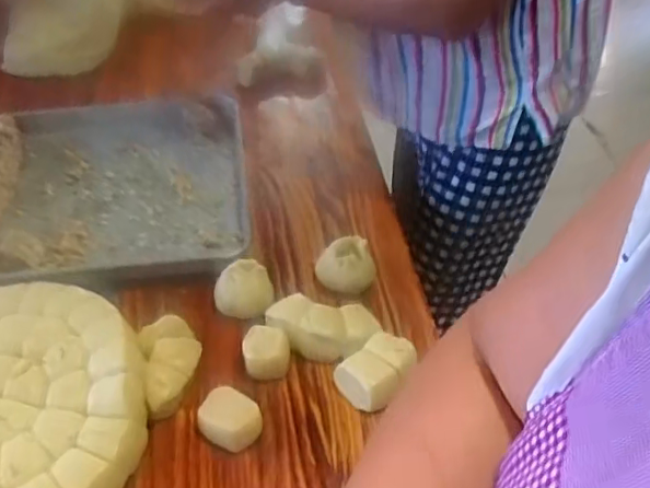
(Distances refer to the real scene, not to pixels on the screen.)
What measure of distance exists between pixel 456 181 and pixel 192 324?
472mm

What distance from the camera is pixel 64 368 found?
0.725 metres

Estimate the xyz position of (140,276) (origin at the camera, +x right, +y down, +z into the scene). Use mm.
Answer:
(-240, 42, 838)

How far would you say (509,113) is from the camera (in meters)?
0.942

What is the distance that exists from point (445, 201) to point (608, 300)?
81.1 cm

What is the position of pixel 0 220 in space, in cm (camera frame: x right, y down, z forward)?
(-46.7, -3.4, 92.5)

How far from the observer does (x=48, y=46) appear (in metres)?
1.326

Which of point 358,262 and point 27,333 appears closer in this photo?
point 27,333

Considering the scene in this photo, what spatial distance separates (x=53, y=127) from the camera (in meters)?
1.104

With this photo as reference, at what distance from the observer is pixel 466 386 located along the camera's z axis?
1.218ft

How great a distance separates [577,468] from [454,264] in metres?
0.874

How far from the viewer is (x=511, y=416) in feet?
1.171

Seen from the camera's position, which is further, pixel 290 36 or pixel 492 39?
pixel 290 36

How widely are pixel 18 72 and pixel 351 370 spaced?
3.469ft

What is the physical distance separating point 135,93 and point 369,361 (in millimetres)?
1090

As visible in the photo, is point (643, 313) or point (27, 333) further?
point (27, 333)

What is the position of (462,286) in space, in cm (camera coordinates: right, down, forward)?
(24.8, 7.6, 116.2)

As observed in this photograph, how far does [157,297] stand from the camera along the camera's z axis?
2.794ft

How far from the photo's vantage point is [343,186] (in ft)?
3.480

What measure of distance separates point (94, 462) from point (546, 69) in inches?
30.04

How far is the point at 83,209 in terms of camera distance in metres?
0.997

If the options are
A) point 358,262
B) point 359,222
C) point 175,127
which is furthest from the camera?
point 175,127

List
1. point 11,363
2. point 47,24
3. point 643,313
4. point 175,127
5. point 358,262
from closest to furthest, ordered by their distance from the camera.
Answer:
point 643,313 → point 11,363 → point 358,262 → point 175,127 → point 47,24
